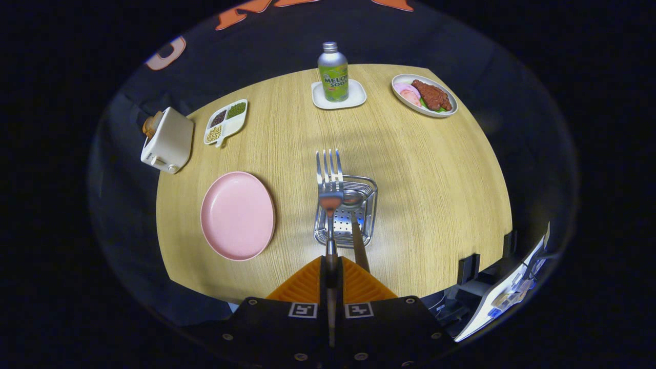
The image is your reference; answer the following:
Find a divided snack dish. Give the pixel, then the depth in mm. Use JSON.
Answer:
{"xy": [225, 121], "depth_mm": 386}

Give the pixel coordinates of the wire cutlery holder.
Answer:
(370,197)

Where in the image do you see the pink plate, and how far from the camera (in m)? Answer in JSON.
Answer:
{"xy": [237, 215], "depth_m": 0.316}

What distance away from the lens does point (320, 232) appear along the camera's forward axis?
0.946 feet

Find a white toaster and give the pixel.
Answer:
[168,139]

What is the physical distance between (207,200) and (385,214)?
38.7 cm

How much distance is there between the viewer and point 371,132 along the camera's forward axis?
0.342 meters

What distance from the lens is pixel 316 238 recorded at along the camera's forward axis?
0.288 meters

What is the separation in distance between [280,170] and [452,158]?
1.270 feet

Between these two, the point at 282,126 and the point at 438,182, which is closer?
the point at 438,182

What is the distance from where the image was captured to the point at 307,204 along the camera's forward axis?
31.1 centimetres

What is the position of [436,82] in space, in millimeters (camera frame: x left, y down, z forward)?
(-380, -453, 386)

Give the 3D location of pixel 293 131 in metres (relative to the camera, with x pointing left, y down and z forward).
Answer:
(0.090, -0.159, 0.363)

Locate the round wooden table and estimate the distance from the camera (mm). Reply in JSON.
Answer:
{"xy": [435, 179], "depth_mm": 298}

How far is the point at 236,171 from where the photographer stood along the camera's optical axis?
13.84 inches

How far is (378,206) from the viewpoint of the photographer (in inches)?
11.67

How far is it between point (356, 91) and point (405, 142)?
217mm

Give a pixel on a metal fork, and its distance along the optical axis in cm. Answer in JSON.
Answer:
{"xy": [331, 200], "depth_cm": 16.3}

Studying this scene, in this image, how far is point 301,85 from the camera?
1.379ft

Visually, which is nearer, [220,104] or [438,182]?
[438,182]

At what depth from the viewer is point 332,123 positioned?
14.15 inches

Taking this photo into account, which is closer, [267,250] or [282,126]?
[267,250]

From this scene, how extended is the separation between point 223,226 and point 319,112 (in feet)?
1.258
